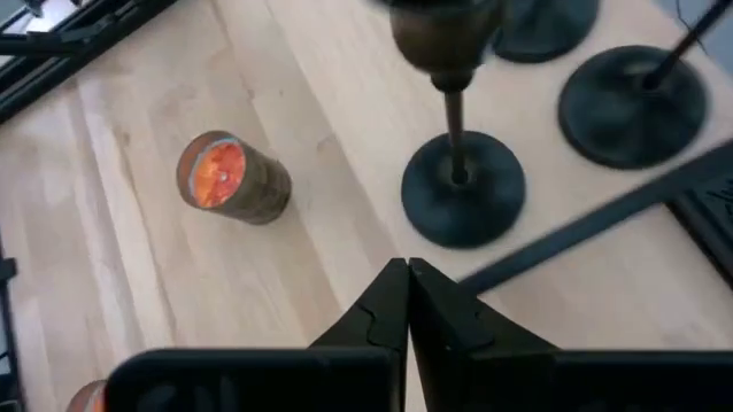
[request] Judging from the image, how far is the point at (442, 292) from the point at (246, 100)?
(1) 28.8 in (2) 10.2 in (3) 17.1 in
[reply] (3) 17.1 in
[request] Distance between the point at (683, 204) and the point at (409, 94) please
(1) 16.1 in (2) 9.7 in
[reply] (2) 9.7 in
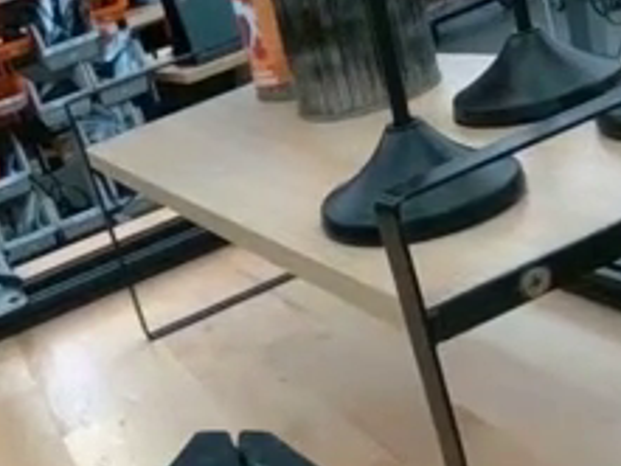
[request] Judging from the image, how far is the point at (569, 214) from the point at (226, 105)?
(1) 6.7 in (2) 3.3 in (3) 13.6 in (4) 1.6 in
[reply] (3) 13.6 in
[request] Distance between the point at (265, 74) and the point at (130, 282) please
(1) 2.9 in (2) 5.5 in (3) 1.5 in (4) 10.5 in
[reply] (4) 10.5 in
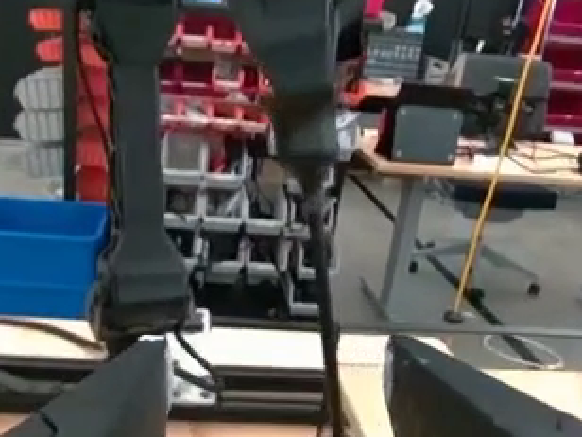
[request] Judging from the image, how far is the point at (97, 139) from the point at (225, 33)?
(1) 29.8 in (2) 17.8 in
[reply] (1) 29.8 in
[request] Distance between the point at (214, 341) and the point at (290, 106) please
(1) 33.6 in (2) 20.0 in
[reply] (2) 20.0 in
